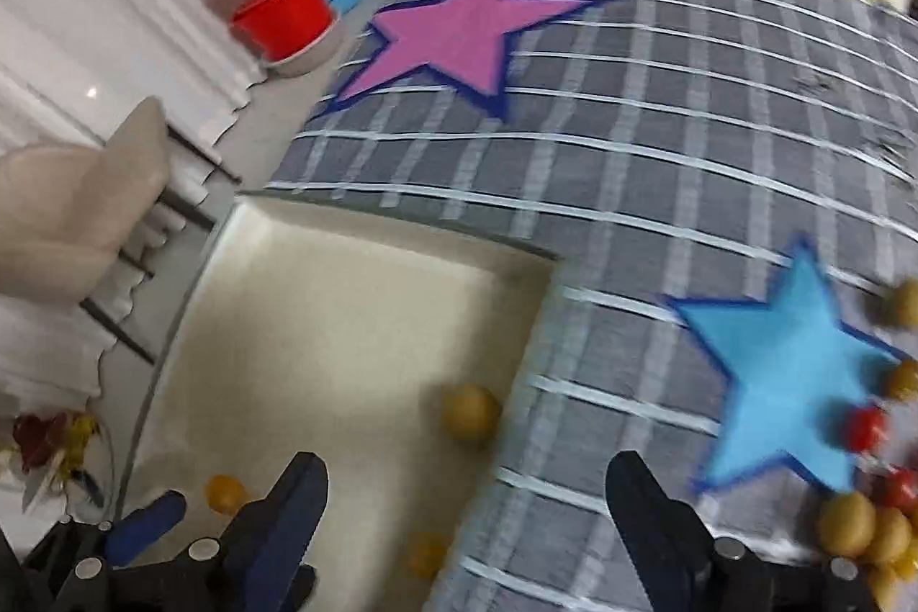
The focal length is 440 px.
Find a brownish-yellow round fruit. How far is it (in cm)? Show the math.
Location: (469, 416)
Opposite edges: (463, 442), (476, 385)
Apparent size = √((476 - 463)² + (442 - 385)²) = 58 px
True size ≈ 2.4 cm
Depth = focal length × true size / apparent size = 440 × 2.4 / 58 = 18.2 cm
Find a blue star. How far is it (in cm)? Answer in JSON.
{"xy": [798, 367], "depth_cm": 15.5}
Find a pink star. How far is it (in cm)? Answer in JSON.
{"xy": [458, 36], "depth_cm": 27.6}
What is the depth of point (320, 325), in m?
0.230
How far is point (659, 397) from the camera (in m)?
0.172
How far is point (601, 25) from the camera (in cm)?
24.2
